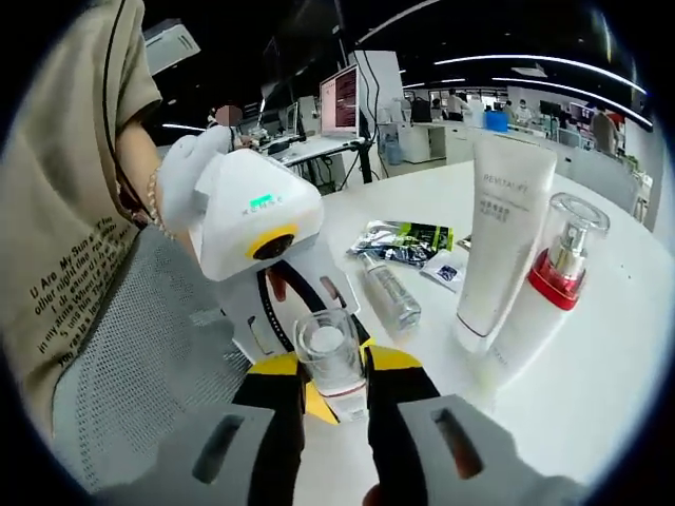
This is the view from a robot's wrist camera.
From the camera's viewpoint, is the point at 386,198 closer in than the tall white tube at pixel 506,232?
no

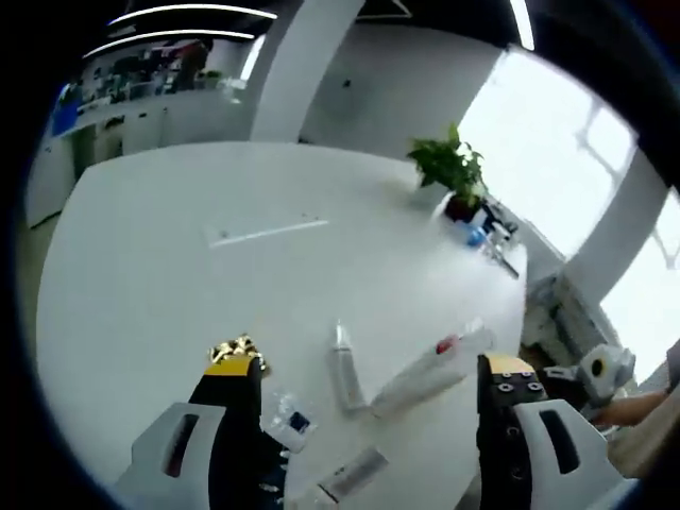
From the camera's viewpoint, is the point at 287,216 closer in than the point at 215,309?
no

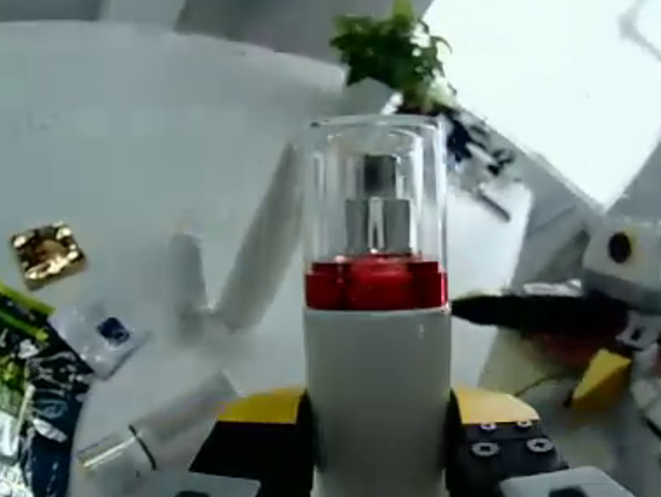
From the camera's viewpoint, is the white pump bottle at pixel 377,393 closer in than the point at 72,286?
yes

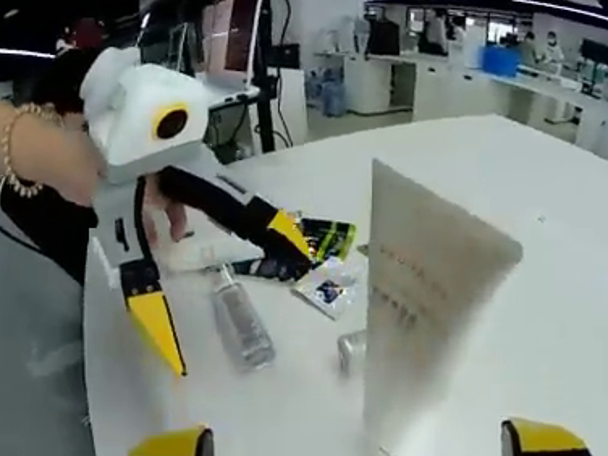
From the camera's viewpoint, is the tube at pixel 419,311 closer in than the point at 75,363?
yes

